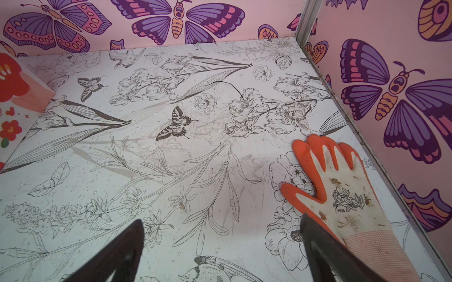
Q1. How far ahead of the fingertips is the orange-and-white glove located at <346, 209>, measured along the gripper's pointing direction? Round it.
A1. 10 cm.

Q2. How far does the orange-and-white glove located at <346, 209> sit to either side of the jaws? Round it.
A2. Right 18 cm.

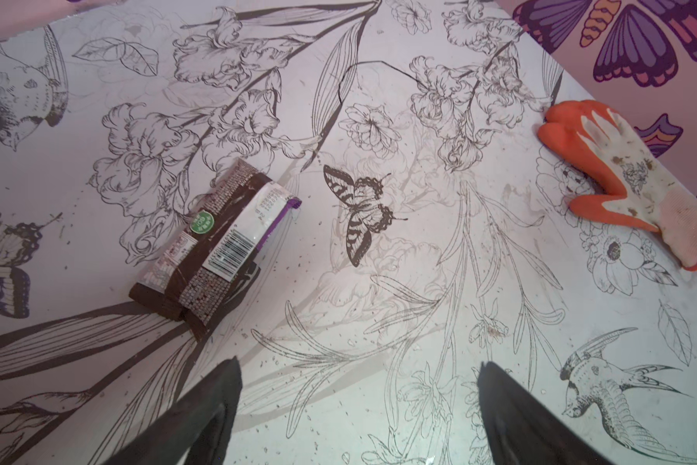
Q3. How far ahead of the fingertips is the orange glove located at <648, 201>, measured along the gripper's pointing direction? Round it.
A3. 20 cm.

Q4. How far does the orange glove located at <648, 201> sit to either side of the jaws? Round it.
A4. Right 32 cm.

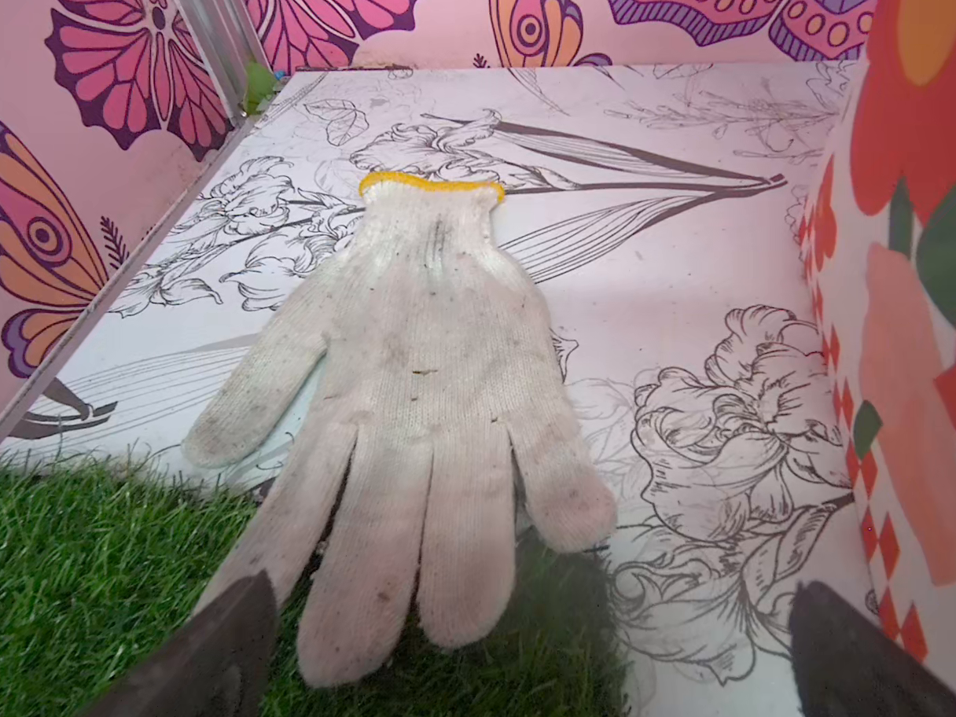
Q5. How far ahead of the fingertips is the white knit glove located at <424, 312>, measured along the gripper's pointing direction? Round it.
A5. 14 cm.

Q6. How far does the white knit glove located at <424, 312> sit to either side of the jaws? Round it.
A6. Left 4 cm.

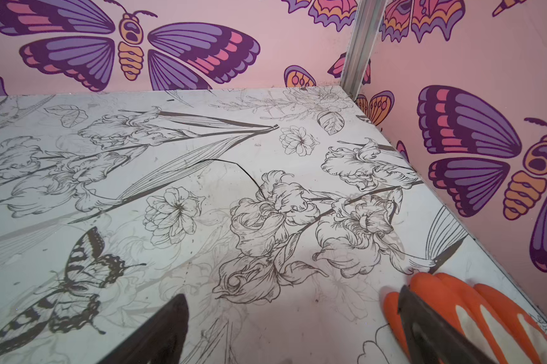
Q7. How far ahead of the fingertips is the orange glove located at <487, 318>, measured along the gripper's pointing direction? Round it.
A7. 3 cm.

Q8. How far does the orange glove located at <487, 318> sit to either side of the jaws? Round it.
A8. Right 14 cm.

